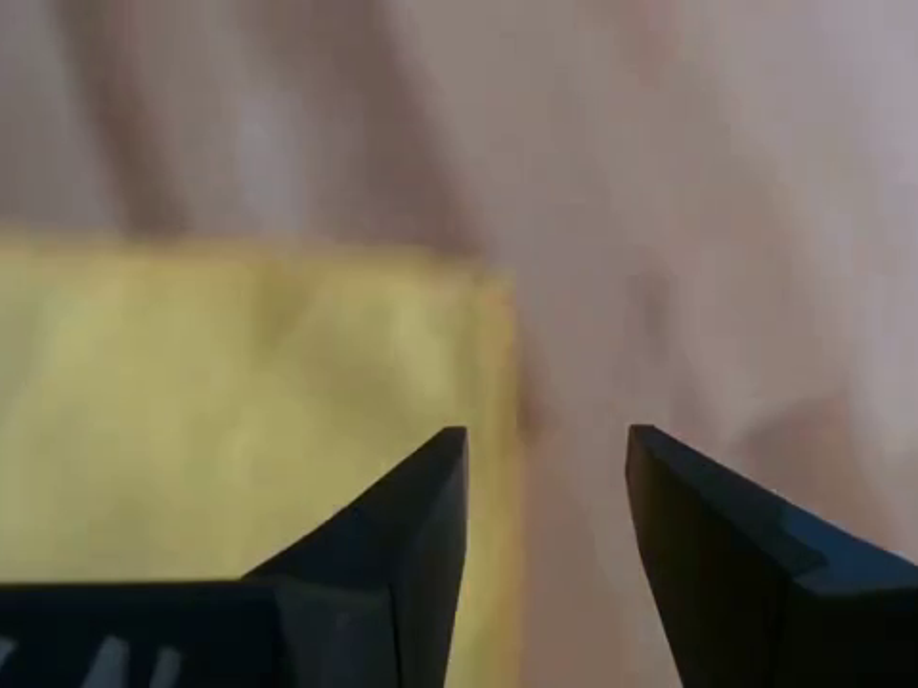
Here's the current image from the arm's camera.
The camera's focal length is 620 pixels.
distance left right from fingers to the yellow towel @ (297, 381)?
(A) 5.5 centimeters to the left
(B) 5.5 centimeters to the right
(A) 5.5 centimeters to the left
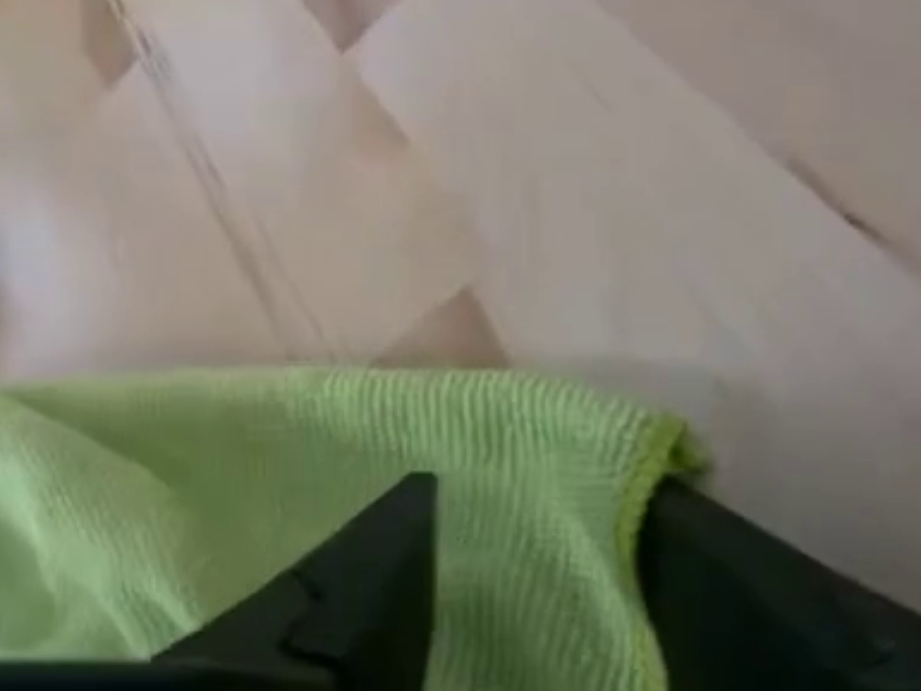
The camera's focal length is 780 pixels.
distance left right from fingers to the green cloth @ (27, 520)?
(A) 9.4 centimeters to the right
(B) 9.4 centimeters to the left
(B) 9.4 centimeters to the left
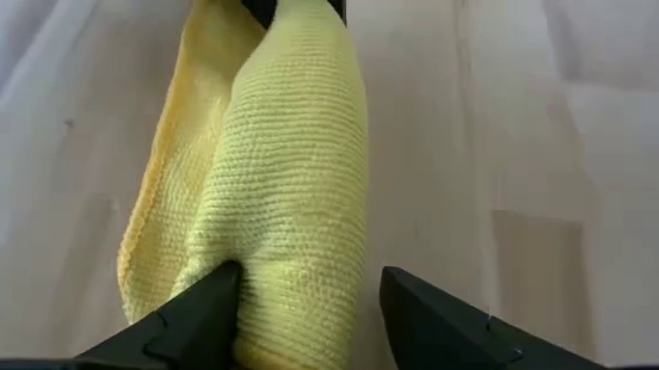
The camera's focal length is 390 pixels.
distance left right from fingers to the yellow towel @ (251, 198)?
1.9 centimeters to the left.
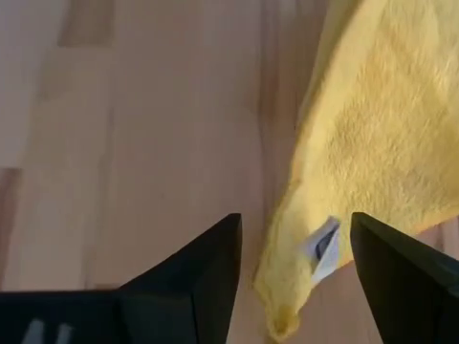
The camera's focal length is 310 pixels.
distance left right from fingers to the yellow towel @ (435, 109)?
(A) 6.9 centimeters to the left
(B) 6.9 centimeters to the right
(B) 6.9 centimeters to the right
